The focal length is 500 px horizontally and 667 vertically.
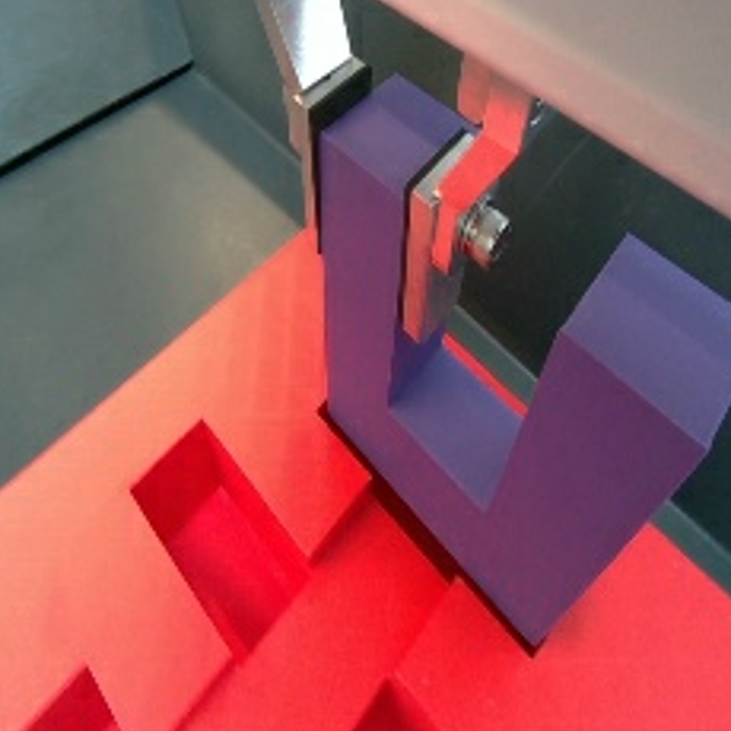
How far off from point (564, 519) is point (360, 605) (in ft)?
0.267

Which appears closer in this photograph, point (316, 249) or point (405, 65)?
point (316, 249)

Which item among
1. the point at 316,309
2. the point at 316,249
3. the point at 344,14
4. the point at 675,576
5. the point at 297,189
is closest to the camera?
the point at 316,249

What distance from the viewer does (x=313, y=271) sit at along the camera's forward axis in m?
0.238

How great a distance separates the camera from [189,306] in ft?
0.953

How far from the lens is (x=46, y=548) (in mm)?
170

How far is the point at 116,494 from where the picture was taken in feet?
0.593

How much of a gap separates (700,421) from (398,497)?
0.118 m

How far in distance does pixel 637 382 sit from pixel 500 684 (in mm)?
100

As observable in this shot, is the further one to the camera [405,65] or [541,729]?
[405,65]

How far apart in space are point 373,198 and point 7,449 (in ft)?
0.738

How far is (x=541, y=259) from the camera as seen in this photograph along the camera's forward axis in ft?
0.868

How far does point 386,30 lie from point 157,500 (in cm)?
22.4

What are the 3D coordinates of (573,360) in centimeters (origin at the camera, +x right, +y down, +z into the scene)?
(4.2, -0.1, 10.2)

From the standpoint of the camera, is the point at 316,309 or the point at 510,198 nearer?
the point at 316,309

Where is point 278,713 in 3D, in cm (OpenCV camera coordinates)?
(-2.9, 8.6, 16.1)

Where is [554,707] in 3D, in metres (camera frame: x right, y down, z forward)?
(0.061, 0.082, 0.159)

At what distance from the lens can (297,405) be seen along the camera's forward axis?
20.4 centimetres

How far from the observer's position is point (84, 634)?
15.8cm

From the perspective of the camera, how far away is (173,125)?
0.367m

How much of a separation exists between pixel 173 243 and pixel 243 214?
0.047 meters

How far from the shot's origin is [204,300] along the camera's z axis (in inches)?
11.58

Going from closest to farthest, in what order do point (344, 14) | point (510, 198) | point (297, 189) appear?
point (510, 198) < point (344, 14) < point (297, 189)
